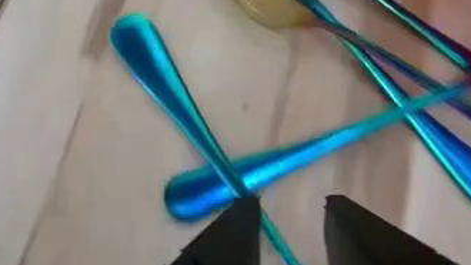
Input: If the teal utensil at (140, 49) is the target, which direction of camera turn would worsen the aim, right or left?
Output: right
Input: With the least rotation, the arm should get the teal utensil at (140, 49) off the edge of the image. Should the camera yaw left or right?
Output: right
